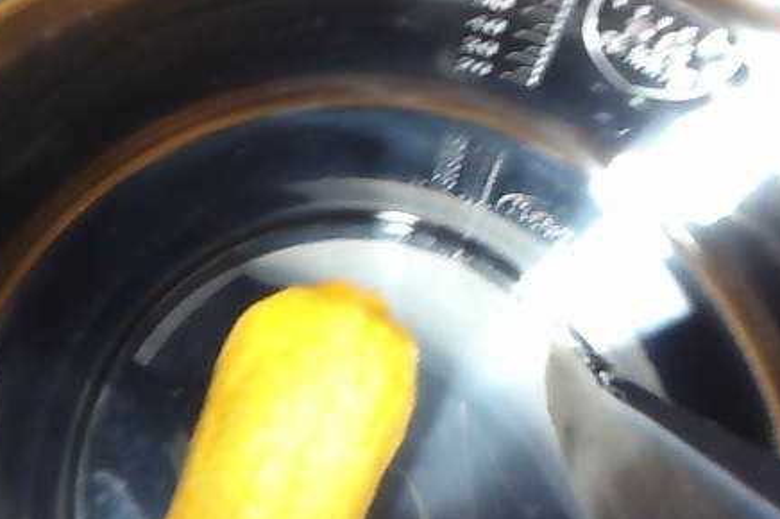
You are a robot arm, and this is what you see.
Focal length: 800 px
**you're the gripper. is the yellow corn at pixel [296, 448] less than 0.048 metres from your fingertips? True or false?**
true

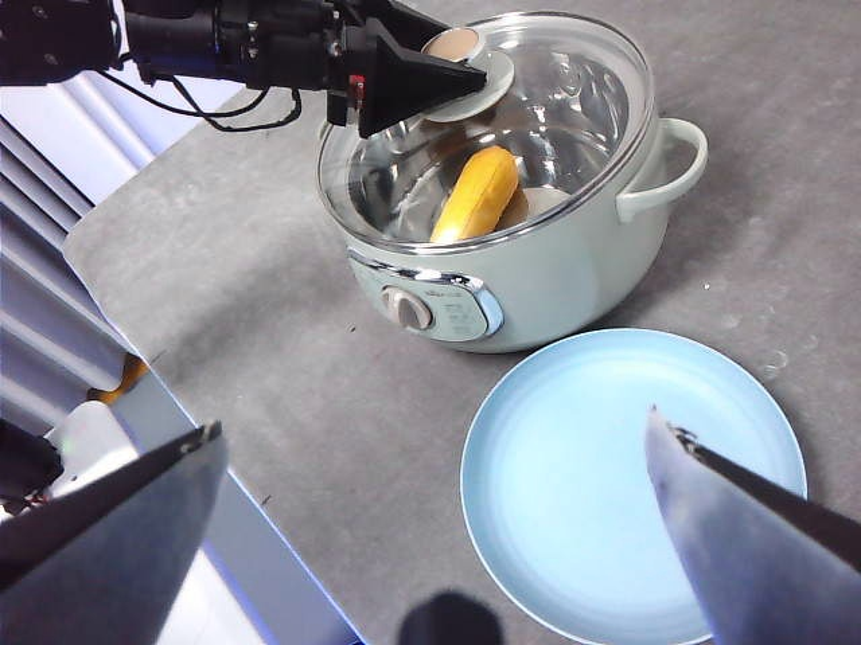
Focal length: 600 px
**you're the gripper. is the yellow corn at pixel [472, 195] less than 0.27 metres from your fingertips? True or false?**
false

